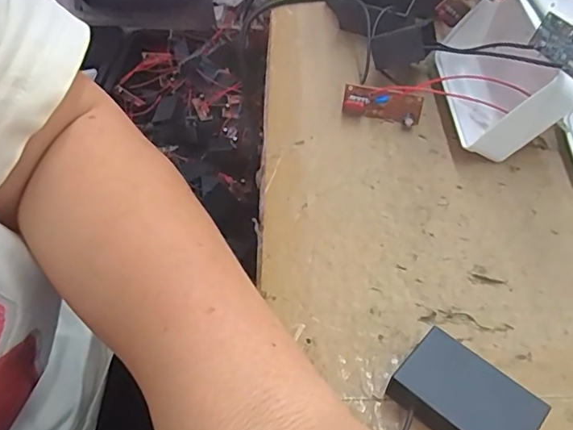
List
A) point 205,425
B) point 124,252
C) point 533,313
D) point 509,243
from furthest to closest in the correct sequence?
point 509,243 > point 533,313 > point 124,252 > point 205,425

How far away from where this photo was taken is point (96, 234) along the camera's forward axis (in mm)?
193

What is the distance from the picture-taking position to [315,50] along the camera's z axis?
1.129 ft

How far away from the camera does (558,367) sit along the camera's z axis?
193mm

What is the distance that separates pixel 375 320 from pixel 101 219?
11.8 cm

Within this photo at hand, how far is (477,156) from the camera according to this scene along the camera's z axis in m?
0.268

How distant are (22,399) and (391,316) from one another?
7.24 inches

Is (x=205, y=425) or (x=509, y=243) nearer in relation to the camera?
(x=205, y=425)

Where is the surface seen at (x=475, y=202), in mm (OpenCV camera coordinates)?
(96, -6, 251)

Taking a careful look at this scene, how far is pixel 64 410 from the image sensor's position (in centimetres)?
29.3

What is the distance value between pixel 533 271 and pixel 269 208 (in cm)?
12.7

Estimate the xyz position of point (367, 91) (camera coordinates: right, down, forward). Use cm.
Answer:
(4.7, -6.8, 28.6)

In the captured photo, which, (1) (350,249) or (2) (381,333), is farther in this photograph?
(1) (350,249)

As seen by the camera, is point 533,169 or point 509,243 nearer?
point 509,243

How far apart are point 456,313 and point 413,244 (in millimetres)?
40

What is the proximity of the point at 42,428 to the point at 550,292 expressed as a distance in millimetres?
273

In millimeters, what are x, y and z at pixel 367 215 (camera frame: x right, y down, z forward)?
(41, 1, 245)

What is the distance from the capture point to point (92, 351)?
0.334m

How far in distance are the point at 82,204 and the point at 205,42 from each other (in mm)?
670

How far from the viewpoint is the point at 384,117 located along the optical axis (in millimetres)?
293

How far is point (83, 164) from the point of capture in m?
0.210

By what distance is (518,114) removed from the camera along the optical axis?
0.239 meters

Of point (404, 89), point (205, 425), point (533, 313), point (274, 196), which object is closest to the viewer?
point (205, 425)
